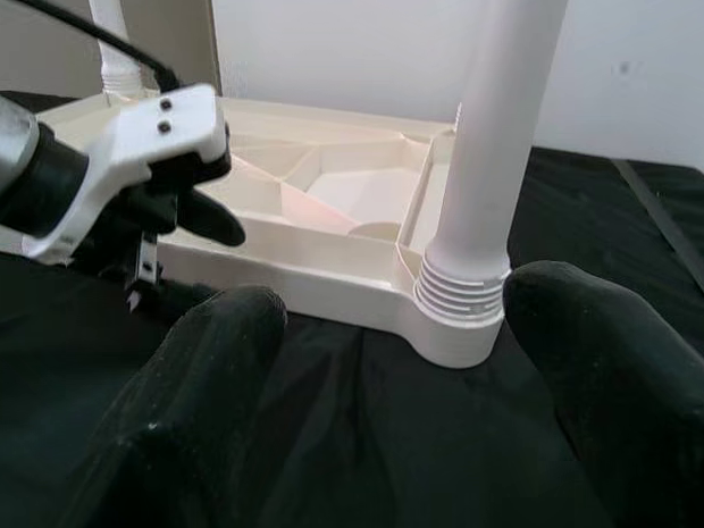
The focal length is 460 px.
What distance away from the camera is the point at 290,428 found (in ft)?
0.612

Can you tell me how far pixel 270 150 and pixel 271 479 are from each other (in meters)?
0.292

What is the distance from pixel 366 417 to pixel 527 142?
0.131 m

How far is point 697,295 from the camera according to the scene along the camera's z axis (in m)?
0.307

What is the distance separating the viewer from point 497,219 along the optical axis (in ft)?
0.636

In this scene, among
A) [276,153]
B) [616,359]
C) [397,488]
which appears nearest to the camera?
[616,359]

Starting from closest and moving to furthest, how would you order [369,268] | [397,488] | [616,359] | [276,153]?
[616,359], [397,488], [369,268], [276,153]

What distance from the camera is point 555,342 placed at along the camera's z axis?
0.080m

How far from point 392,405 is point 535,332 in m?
0.127

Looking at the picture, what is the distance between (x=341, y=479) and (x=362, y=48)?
497 millimetres

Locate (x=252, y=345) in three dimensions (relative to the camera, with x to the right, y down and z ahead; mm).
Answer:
(-17, 14, 80)

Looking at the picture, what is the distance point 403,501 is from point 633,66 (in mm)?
551

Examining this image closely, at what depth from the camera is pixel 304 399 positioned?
200 millimetres

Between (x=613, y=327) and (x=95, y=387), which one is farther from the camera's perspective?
(x=95, y=387)

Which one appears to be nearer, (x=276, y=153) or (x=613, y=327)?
(x=613, y=327)

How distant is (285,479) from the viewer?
0.168m

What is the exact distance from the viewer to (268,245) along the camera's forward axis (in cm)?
25.8

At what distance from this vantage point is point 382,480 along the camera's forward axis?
0.172 metres

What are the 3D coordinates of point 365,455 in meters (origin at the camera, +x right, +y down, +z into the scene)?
(0.005, 0.075, 0.180)

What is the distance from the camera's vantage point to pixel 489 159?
7.23 inches

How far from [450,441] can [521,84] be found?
143 millimetres

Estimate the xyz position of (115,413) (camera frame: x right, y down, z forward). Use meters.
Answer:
(-0.030, 0.019, 0.059)

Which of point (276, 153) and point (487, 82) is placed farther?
point (276, 153)
